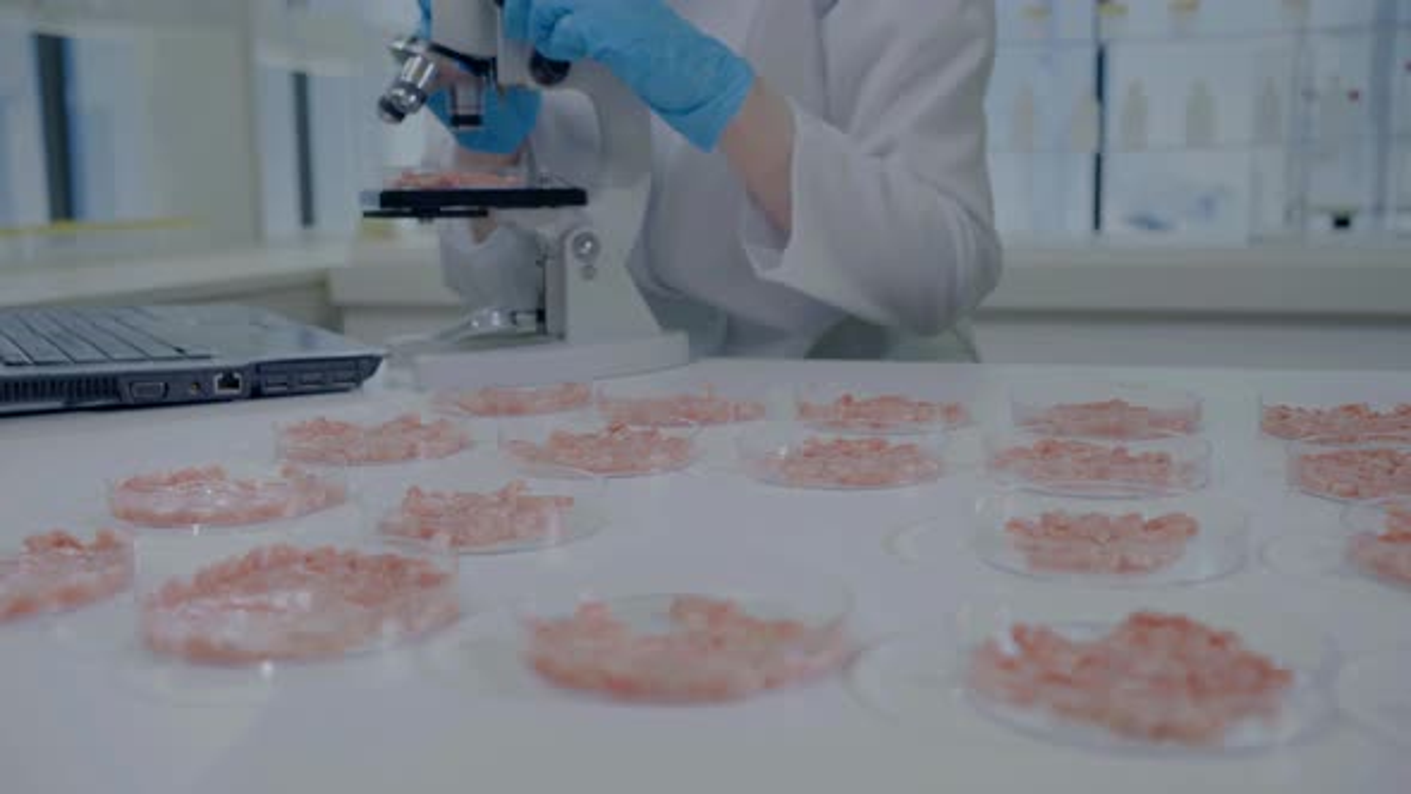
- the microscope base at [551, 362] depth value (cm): 146.4
